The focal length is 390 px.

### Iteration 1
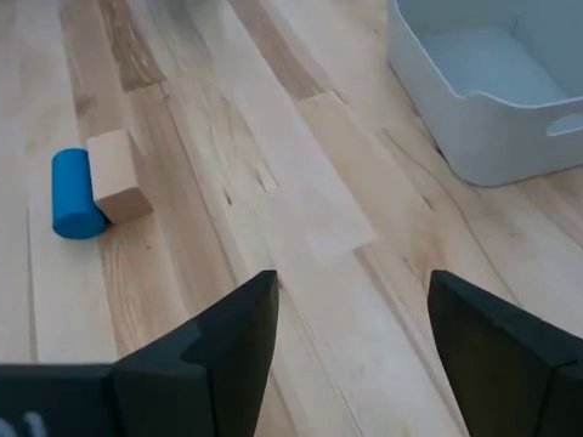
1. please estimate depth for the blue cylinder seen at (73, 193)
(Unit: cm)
27.0 cm.
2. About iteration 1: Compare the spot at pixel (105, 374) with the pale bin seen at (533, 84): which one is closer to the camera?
The spot at pixel (105, 374).
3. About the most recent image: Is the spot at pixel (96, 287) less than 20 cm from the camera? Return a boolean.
False

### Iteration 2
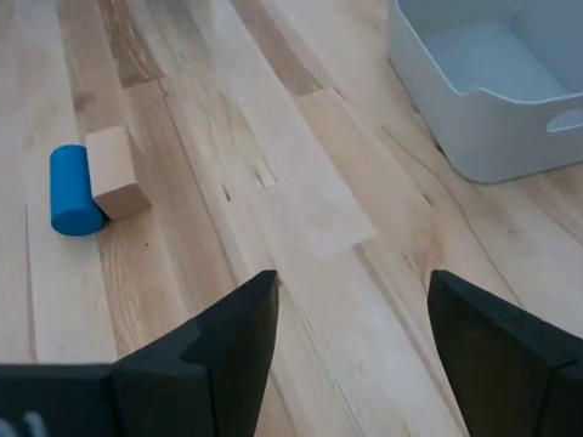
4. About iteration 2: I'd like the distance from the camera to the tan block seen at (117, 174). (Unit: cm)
27.0 cm.

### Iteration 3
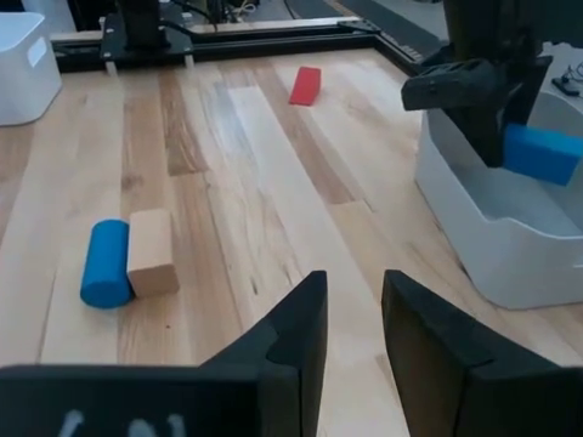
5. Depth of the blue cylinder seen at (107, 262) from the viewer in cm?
27.3 cm.
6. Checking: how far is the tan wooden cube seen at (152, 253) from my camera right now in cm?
27.8 cm.
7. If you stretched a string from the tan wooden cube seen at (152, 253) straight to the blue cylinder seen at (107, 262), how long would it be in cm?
2.9 cm.
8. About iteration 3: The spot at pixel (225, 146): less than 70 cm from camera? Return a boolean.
True

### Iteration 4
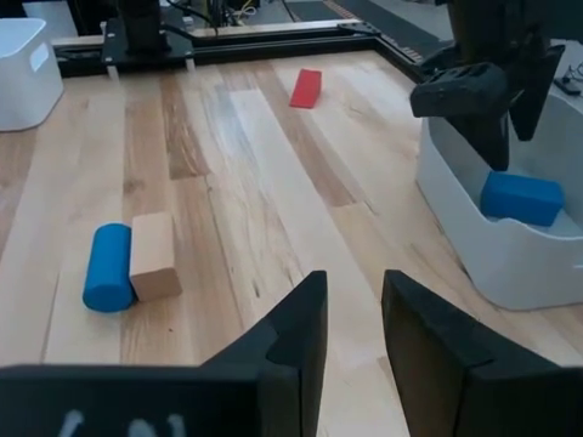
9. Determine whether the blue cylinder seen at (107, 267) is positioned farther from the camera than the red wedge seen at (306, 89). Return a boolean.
False
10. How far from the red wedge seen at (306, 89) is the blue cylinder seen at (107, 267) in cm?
35.1 cm.
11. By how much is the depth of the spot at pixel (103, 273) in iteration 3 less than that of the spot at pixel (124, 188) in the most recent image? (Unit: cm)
11.9 cm.

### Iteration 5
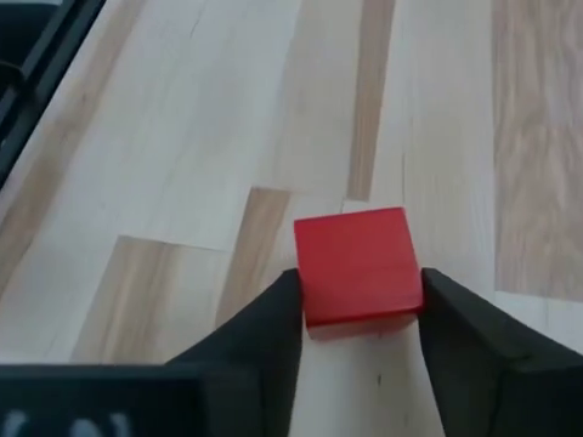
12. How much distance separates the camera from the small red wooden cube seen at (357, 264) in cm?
9.7 cm.
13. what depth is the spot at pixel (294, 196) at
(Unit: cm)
14.3 cm.
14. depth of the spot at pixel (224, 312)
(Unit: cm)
12.8 cm.
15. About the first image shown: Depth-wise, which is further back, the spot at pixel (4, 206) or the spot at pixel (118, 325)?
The spot at pixel (4, 206).

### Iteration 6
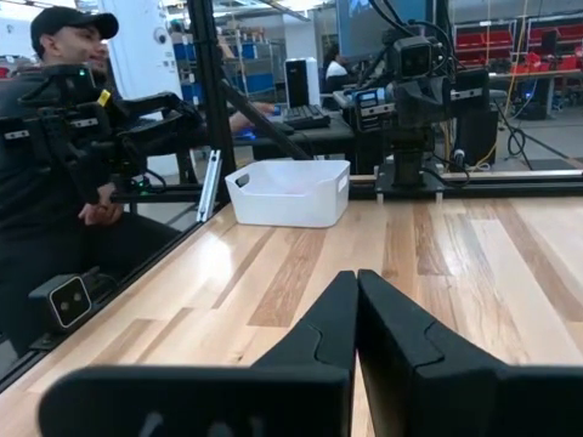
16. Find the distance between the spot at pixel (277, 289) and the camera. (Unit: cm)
47.5 cm.
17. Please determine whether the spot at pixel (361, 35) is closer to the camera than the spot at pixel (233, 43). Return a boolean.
True
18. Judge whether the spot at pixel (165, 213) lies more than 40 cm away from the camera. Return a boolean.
True
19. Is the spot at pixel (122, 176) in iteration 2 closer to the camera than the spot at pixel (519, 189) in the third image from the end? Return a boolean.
True
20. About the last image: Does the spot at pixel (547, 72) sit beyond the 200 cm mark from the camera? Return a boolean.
True
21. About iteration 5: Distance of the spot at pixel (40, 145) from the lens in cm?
16.6 cm.
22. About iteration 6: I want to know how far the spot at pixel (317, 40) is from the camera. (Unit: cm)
432.4 cm.
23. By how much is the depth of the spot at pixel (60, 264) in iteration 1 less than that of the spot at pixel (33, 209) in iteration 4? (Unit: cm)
8.9 cm.
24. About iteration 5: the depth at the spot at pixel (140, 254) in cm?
14.1 cm.
